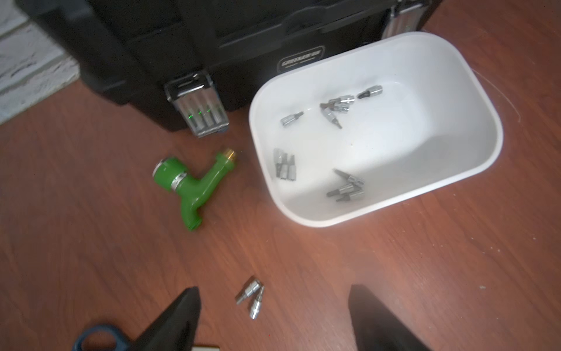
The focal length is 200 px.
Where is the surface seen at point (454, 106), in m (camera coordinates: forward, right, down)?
(0.243, 0.221, -0.086)

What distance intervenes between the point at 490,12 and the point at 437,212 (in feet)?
1.02

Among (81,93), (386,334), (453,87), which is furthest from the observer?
(81,93)

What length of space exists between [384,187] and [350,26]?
181 millimetres

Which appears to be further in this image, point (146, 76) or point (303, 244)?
point (303, 244)

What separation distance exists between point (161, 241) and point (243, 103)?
20.8cm

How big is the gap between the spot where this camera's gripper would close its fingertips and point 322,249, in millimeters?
165

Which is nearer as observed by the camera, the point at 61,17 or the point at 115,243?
the point at 61,17

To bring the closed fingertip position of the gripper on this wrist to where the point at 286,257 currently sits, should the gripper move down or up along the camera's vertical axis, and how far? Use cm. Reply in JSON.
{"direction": "down", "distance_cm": 4.0}

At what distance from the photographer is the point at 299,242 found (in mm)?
250

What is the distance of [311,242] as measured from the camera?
24.9 cm

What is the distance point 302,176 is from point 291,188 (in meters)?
0.02

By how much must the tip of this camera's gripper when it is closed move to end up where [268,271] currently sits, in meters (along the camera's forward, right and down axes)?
(0.150, -0.010, 0.056)

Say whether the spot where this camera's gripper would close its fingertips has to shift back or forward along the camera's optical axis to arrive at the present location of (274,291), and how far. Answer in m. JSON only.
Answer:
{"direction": "forward", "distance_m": 0.145}

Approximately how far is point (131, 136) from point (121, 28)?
187mm

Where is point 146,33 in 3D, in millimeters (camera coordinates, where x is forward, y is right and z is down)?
(153, -102, -107)

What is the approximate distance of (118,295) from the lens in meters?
0.25

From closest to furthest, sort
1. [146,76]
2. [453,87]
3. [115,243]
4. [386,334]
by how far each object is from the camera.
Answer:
[386,334] < [146,76] < [453,87] < [115,243]

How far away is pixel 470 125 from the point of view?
0.23 metres

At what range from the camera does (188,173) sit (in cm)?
25.6

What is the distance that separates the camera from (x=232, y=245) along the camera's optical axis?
25.4 centimetres

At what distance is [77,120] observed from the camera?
1.010ft

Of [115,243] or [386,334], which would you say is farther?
[115,243]

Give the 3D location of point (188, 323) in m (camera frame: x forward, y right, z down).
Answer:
(0.081, -0.036, 0.055)

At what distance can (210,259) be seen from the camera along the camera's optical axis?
252mm

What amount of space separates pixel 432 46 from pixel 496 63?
0.463 ft

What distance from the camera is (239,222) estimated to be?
25.9 centimetres
